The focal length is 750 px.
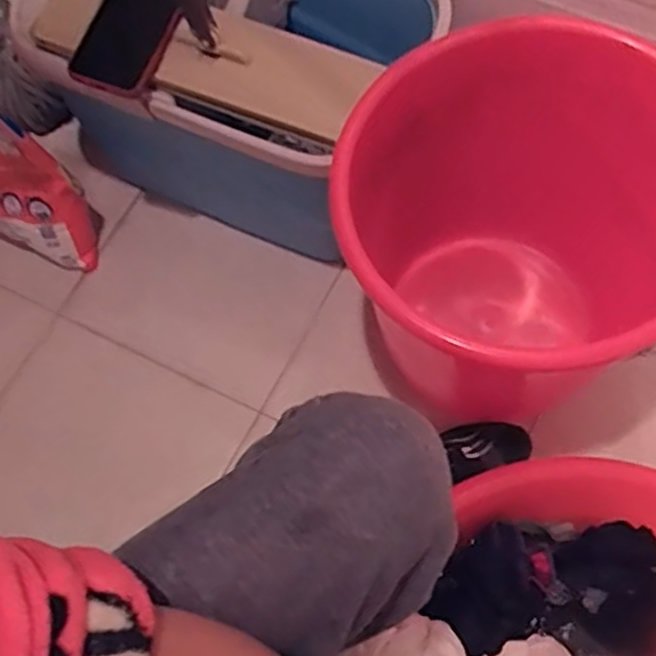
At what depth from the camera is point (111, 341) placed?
0.999 metres

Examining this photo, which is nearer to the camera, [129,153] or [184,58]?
[184,58]

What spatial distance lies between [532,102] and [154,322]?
552 mm

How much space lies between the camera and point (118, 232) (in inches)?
41.88

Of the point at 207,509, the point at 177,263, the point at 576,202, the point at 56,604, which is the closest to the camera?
the point at 56,604

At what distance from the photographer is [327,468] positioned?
37.5 cm

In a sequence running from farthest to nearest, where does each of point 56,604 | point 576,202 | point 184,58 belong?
point 576,202 → point 184,58 → point 56,604

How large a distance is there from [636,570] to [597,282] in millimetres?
382

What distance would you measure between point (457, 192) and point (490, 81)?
139mm

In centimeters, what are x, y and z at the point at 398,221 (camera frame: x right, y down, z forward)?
(8.1, -12.0, 87.2)

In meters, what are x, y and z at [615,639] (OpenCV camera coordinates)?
(0.297, 0.321, 0.737)

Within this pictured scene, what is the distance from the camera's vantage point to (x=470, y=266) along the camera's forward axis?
0.950 meters

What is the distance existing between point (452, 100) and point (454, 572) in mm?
476

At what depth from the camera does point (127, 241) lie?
42.08 inches

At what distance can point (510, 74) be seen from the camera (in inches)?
29.93

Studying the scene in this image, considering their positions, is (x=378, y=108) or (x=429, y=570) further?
(x=378, y=108)

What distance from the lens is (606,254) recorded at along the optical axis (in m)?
0.952

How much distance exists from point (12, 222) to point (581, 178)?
704mm

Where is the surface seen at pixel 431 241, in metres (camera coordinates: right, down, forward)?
(0.126, -0.103, 0.922)

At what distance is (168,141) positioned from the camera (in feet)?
3.916

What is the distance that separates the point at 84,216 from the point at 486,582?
0.671 metres

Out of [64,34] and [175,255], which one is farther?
[175,255]

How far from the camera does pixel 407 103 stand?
28.65 inches
